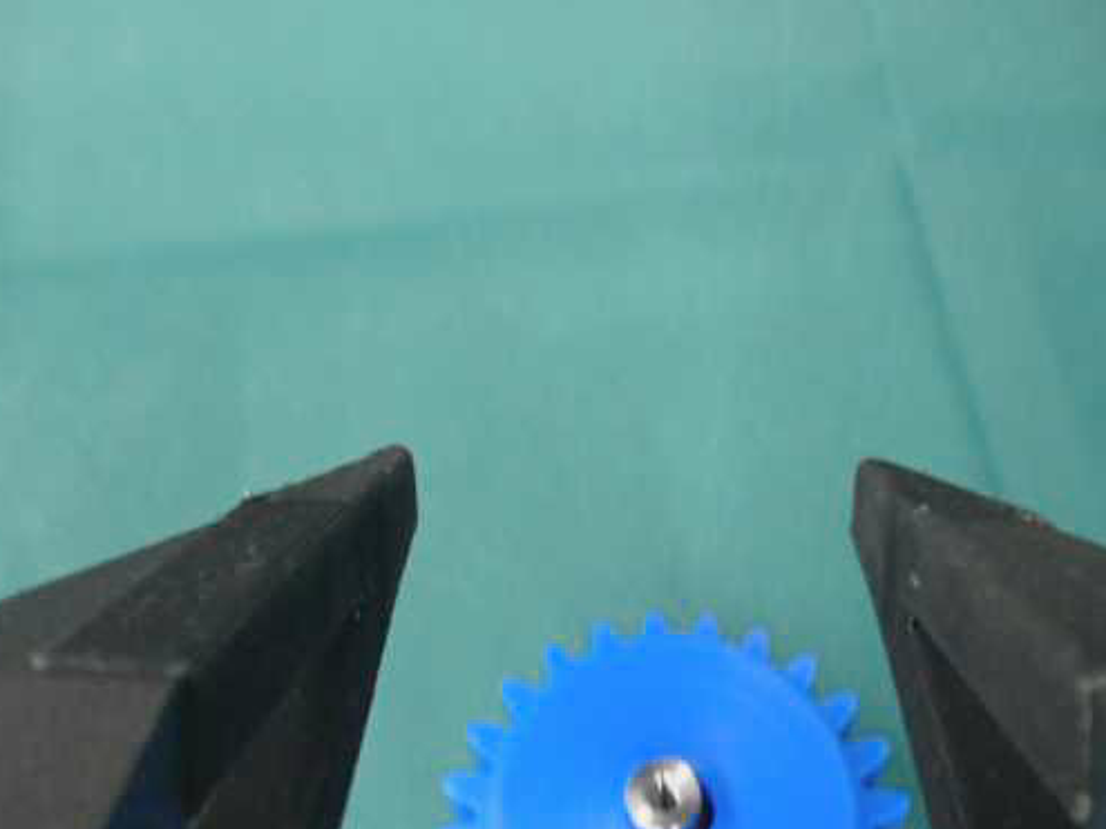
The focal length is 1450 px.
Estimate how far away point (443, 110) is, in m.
0.367
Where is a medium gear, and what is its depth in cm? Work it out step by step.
Pixel: (568, 801)
Edges: (479, 765), (881, 765)
Size in the image = 881 - 479 = 402 px
Actual size ≈ 6.7 cm
Depth = focal length · actual size / size in the image = 1450 · 6.7 / 402 = 24.2 cm
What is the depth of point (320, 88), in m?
0.372
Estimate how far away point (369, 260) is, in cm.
34.4
